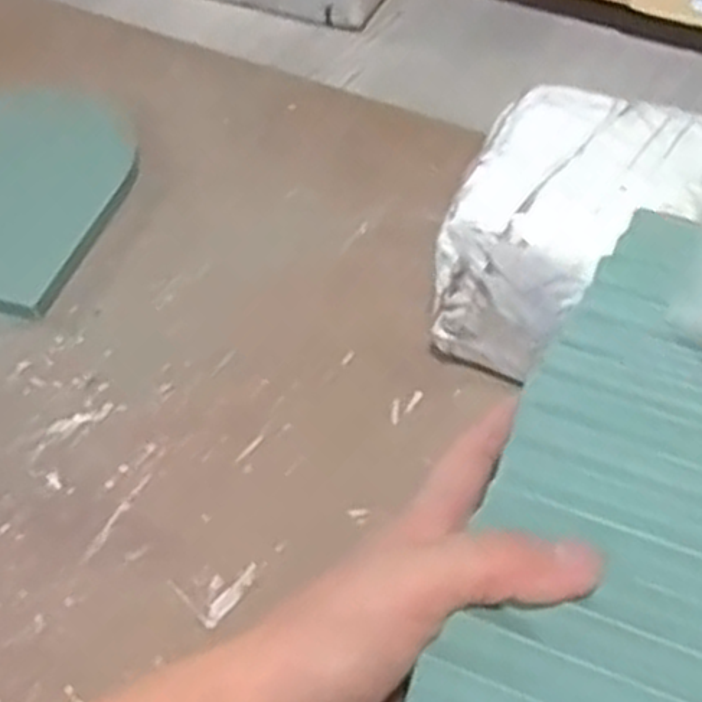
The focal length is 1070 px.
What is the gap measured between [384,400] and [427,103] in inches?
9.49

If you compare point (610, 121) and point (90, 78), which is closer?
point (610, 121)

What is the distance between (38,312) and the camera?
555 mm

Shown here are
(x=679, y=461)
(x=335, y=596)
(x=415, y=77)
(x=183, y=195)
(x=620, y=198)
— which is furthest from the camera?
(x=415, y=77)

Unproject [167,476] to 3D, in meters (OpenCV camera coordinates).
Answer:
(-0.084, 0.057, 0.490)

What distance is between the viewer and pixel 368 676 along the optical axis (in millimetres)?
297

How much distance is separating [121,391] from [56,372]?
0.123 feet

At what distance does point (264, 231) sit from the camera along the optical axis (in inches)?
23.36

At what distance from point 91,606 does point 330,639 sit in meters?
0.191

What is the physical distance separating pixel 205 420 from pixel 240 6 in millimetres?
367

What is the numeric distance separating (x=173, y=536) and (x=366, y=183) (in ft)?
0.797

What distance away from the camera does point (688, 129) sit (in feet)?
1.537

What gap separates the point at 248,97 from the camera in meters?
0.664

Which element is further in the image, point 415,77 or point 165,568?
point 415,77

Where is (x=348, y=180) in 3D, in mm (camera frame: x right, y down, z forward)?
(-2, -98, 615)

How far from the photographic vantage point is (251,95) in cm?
66.5

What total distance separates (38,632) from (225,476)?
0.342 ft

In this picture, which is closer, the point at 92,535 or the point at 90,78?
the point at 92,535

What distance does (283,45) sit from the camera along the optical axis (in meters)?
0.726

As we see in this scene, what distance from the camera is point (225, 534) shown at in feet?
1.552

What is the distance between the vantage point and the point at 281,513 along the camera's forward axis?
479mm

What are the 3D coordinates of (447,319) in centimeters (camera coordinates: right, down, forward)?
(4.4, -1.5, 49.0)

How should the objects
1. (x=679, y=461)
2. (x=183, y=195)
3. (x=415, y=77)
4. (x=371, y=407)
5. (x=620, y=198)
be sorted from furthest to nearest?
(x=415, y=77)
(x=183, y=195)
(x=371, y=407)
(x=620, y=198)
(x=679, y=461)
